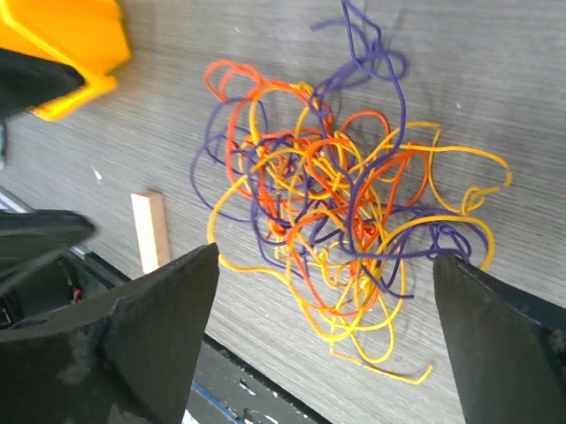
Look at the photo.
I need the approach-axis distance from the fingertips to the yellow bin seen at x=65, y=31. (Unit: mm) Reply in plain English. Answer: 177 millimeters from the fingertips.
